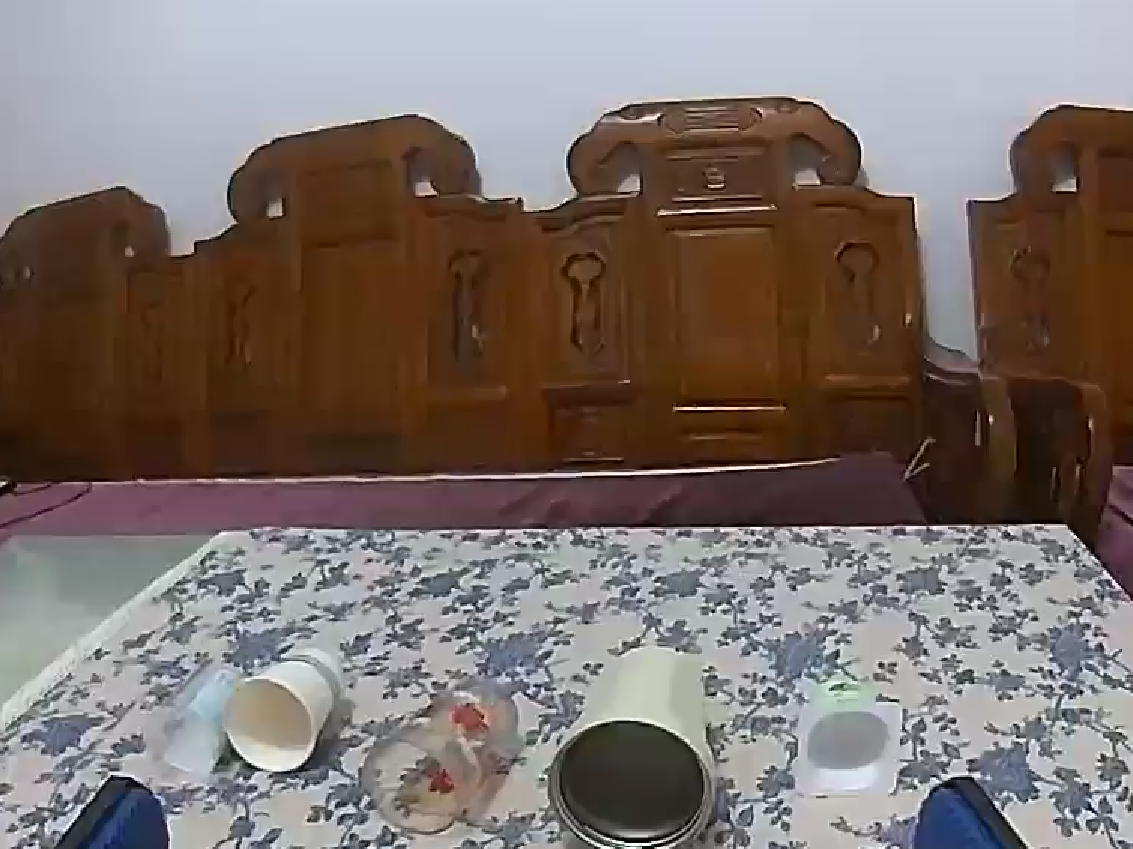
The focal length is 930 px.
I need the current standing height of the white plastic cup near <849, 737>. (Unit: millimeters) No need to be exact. 57 mm.
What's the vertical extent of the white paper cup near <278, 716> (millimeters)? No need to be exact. 64 mm.
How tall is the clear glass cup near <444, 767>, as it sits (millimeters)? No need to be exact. 59 mm.
